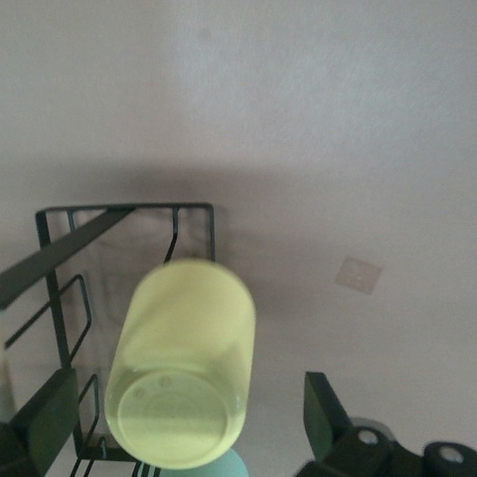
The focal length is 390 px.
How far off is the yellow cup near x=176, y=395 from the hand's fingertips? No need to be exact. Close to 0.01 m.
